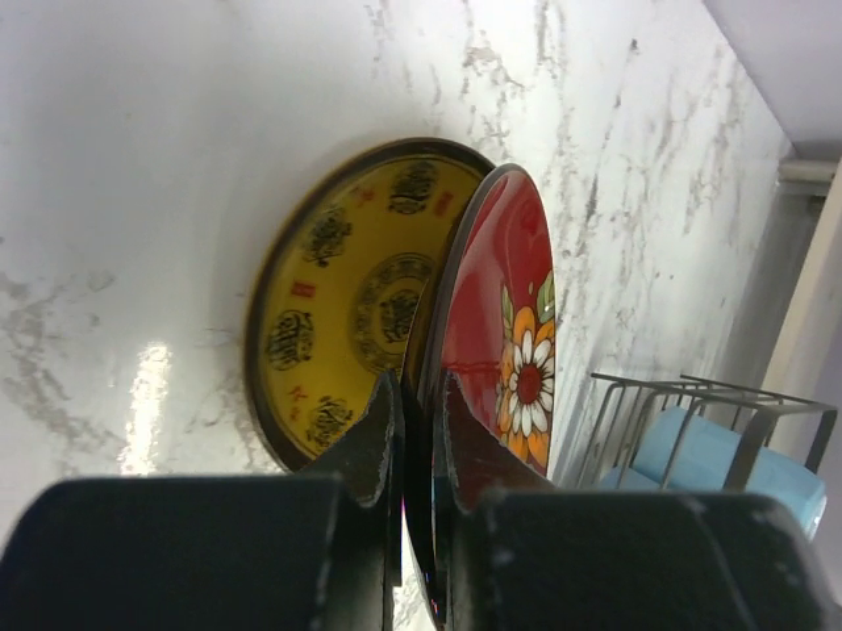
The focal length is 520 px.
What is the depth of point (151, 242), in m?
0.15
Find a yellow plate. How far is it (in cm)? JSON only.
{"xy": [349, 266], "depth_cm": 19.9}
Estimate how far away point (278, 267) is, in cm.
17.7
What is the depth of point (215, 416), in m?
0.18
